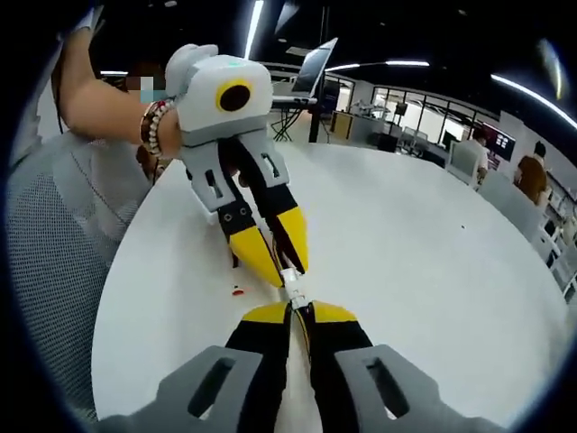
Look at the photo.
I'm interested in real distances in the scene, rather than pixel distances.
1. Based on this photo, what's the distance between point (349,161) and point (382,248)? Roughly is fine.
13 in
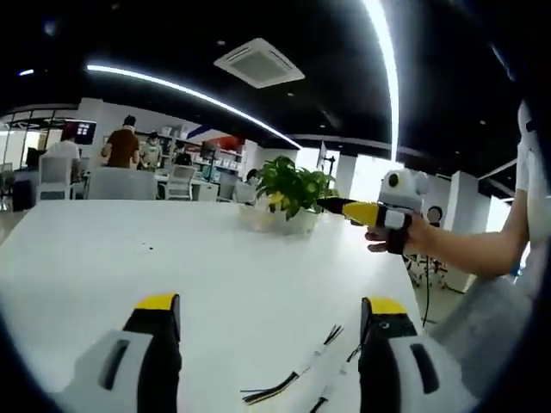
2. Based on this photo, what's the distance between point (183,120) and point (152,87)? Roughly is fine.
72 in
